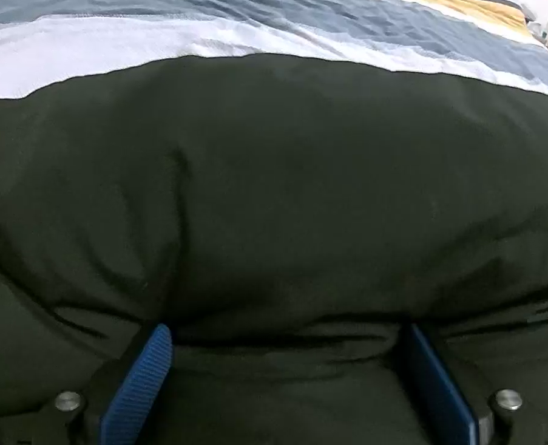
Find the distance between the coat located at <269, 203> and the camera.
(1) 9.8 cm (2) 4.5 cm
1
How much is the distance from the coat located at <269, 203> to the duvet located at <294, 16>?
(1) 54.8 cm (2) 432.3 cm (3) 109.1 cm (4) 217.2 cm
1
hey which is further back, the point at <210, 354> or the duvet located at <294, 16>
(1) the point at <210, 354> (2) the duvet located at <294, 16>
2
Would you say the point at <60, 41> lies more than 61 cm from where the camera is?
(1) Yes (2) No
2
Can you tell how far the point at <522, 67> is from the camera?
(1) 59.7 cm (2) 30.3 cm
1
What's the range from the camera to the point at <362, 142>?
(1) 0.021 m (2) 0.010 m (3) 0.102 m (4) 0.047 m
3
